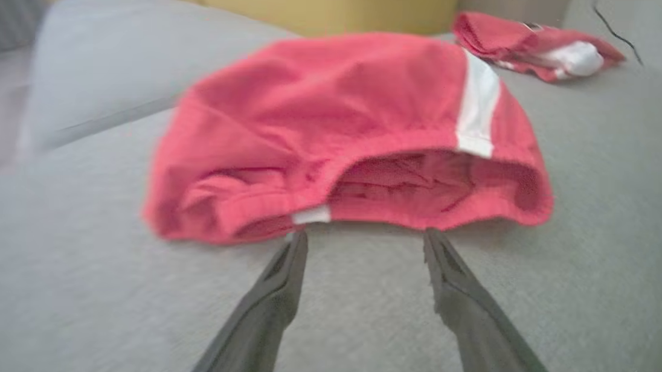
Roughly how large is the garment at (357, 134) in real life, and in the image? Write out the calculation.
Actual span: about 21.9 cm
Opposite edges: (158, 147), (529, 124)
Apparent span = sqrt((529 - 158)^2 + (147 - 124)^2) = 372 px
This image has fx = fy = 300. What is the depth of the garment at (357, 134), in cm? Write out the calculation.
Distance = focal length * actual span / apparent span = 300 * 21.9 / 372 = 17.7 cm
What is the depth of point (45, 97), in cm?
45.7
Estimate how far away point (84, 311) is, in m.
0.14
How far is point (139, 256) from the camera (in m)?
0.17
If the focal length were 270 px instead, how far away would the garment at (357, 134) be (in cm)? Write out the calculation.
Distance = focal length * actual span / apparent span = 270 * 21.9 / 372 = 15.9 cm
